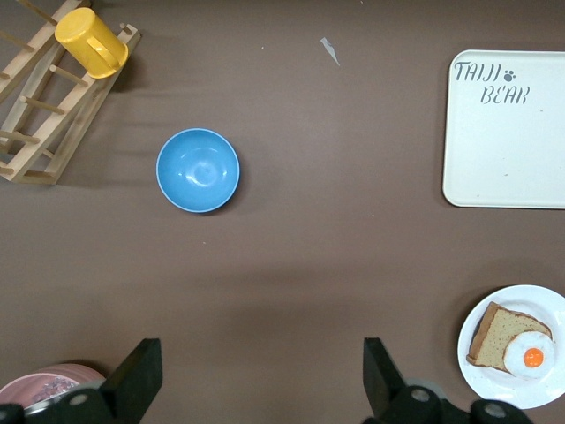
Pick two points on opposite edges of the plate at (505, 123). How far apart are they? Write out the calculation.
Physical size ≈ 26.6 cm
Edges: (503, 207), (506, 52)
Size in the image = √((506 - 503)² + (207 - 52)²) = 155 px
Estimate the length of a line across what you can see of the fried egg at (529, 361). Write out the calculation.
Physical size ≈ 8.2 cm
Edges: (529, 331), (529, 378)
Size in the image = 378 - 331 = 47 px
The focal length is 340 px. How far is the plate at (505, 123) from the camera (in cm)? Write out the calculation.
Depth = focal length × physical size / size in the image = 340 × 26.6 / 155 = 58.3 cm
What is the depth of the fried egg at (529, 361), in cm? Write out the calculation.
Depth = focal length × physical size / size in the image = 340 × 8.2 / 47 = 59.3 cm
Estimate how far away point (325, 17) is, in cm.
57.9
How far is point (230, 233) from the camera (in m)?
0.60
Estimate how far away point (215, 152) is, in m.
0.58
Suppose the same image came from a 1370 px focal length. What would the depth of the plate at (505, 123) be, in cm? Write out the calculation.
Depth = focal length × physical size / size in the image = 1370 × 26.6 / 155 = 235.1 cm
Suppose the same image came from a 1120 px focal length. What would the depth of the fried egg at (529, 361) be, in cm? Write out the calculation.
Depth = focal length × physical size / size in the image = 1120 × 8.2 / 47 = 195.4 cm
